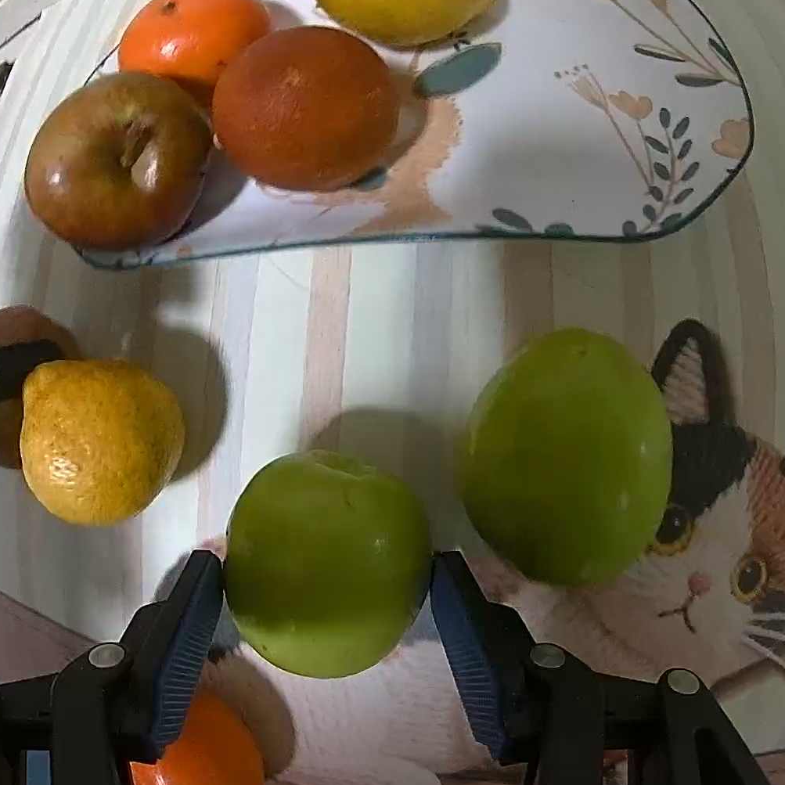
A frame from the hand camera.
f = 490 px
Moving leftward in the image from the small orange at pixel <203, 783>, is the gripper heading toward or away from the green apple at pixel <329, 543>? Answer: away from
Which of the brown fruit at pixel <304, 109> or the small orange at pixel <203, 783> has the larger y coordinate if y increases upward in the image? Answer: the brown fruit
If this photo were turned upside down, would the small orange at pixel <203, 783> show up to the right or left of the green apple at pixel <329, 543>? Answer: right
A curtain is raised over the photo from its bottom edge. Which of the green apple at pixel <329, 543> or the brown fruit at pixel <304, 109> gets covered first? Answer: the green apple
